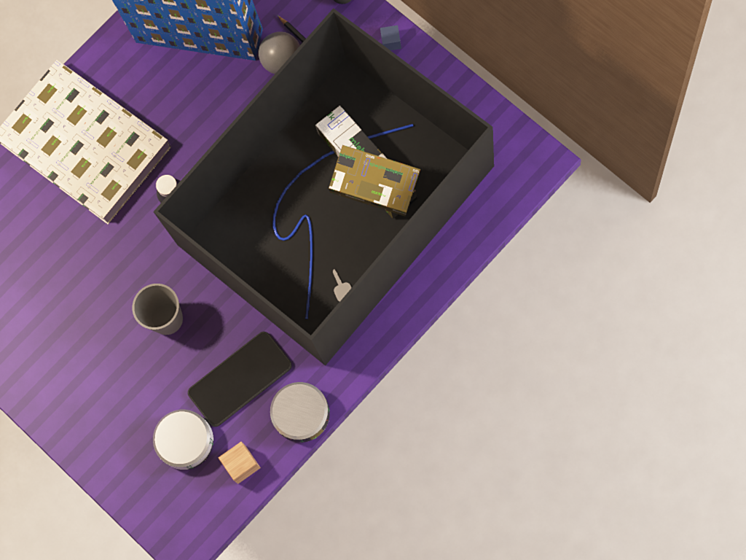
Is the surface at (x=37, y=427) further away from the camera than the surface at (x=578, y=399)?
no
Can you tell how far the block at (x=239, y=462) is from the camera? (Unit: m)
about 2.26 m
How far from the camera would you say the cup at (x=157, y=309) is? (Unit: m)
about 2.37 m
How far from the camera would you say the box at (x=374, y=180) is? (Unit: m)
about 2.26 m
Which is further off, the key at (x=340, y=287) or the surface at (x=493, y=65)?
the surface at (x=493, y=65)
I'm wondering how far the surface at (x=556, y=520) is from the box at (x=374, y=180). (Unit: m)
about 1.03 m
Out of the surface at (x=410, y=316) and the surface at (x=556, y=520), which one is the farther away?
the surface at (x=556, y=520)
